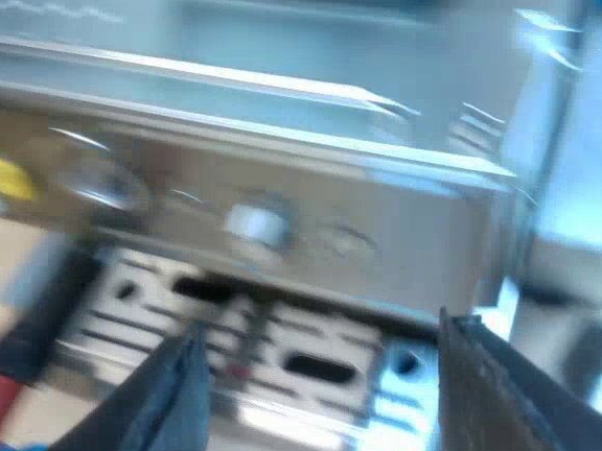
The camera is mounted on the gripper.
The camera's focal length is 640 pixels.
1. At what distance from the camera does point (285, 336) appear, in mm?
450 mm
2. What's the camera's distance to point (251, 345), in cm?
45.0 cm
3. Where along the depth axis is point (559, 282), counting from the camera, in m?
0.462 m
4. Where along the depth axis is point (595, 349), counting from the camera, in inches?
15.2 in
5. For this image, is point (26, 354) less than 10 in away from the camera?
No
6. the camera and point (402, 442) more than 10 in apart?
Yes
